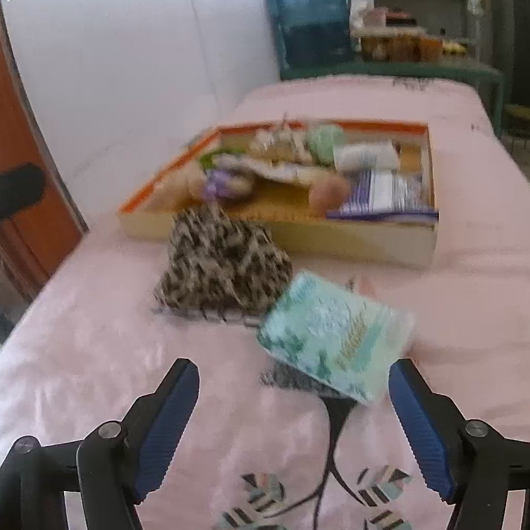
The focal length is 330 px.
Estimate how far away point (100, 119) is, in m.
0.36
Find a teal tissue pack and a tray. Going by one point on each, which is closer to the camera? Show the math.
Teal tissue pack: pixel (337, 339), depth: about 16.5 cm
Tray: pixel (429, 239), depth: about 20.8 cm
Depths: 16.5 < 20.8
Closer: teal tissue pack
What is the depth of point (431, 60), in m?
0.88
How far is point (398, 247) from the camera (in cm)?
22.2
